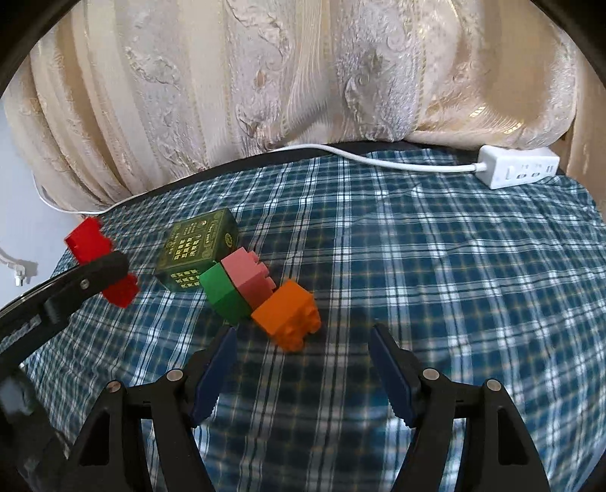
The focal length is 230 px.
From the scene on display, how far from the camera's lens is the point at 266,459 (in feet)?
0.317

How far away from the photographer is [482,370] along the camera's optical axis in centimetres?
9.9

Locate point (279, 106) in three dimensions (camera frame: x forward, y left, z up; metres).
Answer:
(0.262, 0.034, 0.218)

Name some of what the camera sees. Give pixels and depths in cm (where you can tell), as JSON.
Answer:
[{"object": "blue plaid cloth", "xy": [455, 284], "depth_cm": 14.0}, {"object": "white power strip", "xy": [519, 172]}, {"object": "dark green box", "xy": [197, 250], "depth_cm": 17.4}, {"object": "orange brick", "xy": [288, 314], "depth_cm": 12.2}]

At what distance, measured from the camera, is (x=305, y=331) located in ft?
0.444

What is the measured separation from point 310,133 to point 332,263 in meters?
0.230

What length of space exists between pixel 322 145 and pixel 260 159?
0.322ft

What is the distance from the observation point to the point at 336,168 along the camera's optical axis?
270mm

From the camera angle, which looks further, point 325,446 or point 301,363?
point 301,363

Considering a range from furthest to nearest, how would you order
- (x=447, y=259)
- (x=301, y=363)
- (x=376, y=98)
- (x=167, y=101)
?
(x=167, y=101) → (x=376, y=98) → (x=447, y=259) → (x=301, y=363)

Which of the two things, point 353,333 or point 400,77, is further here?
point 400,77

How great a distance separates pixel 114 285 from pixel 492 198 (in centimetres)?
34.2

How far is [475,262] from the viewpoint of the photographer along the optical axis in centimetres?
14.6

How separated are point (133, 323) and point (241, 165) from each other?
0.899 ft

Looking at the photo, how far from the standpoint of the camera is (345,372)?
4.86 inches

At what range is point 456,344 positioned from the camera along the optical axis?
11.5 cm

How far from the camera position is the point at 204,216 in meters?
0.204

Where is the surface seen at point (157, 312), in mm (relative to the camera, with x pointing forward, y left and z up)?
(182, 135, -43)
